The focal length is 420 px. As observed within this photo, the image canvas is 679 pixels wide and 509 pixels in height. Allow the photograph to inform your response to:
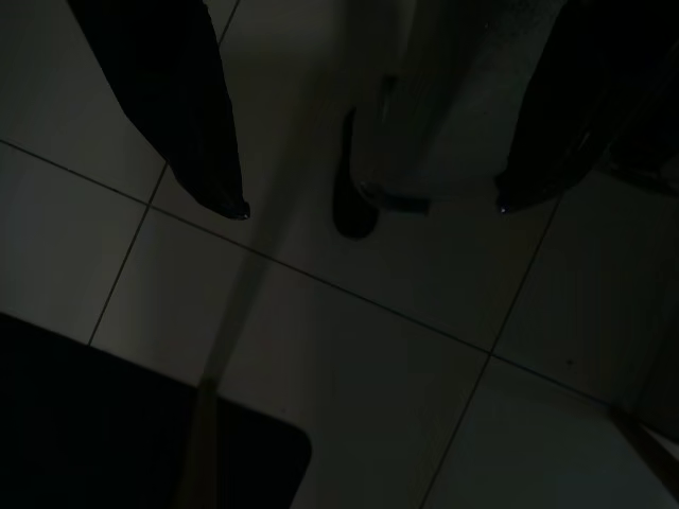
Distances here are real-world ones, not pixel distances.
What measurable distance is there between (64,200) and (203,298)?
0.254 m

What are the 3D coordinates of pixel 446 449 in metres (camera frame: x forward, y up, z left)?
(0.692, -0.313, -0.179)

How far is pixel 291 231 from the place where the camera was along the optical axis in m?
0.651

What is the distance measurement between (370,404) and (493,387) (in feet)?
0.672

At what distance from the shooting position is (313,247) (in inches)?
25.76

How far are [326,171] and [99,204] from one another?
34.8 cm

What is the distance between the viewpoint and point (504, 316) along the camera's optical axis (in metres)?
0.678

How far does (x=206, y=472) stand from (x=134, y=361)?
0.257 meters

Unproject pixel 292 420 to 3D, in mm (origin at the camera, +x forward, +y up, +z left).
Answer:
(672, -257, 74)

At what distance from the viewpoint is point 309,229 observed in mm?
652

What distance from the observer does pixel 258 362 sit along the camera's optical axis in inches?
26.02

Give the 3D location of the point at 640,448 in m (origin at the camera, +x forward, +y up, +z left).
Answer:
(0.596, -0.270, -0.435)

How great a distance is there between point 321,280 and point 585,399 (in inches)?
19.28

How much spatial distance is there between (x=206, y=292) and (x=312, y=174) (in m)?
0.245

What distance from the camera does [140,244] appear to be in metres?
0.639

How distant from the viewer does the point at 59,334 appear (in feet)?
2.108

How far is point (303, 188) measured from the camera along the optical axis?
2.125 feet

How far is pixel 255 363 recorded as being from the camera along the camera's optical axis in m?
0.661
